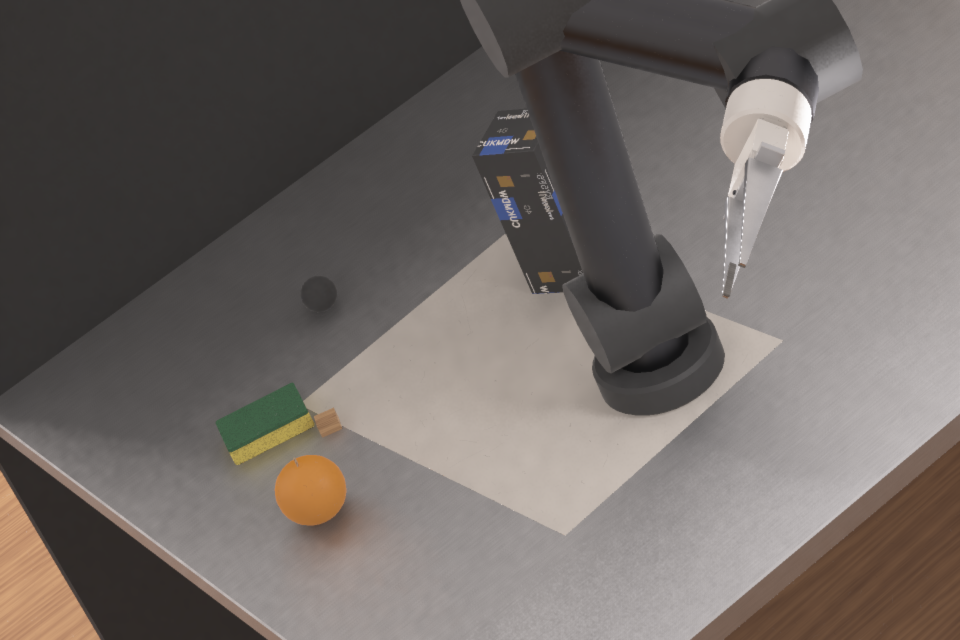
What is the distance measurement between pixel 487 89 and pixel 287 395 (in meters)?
0.566

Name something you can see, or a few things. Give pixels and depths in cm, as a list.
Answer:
- sponge (264, 423): 301.5 cm
- ball (318, 293): 316.0 cm

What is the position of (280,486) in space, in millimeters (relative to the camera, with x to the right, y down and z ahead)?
(-195, 162, 2863)

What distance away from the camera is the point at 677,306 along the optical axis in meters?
2.790

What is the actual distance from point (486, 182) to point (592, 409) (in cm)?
27.3

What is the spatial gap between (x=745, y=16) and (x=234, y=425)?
2.685 feet

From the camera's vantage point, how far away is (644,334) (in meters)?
2.792

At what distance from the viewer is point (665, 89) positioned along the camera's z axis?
3.295 meters

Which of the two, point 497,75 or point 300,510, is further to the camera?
point 497,75

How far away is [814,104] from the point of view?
8.046 ft

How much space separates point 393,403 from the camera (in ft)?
9.858

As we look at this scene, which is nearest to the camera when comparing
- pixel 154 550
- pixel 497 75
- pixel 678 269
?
pixel 678 269

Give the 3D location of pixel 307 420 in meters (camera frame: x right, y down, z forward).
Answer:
(-0.177, 0.103, 3.015)

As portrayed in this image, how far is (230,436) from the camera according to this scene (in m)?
3.019

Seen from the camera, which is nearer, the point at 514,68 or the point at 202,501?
the point at 514,68

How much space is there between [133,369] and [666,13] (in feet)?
3.226

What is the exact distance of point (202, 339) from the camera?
3229 millimetres

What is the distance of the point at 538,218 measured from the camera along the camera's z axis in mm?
2994
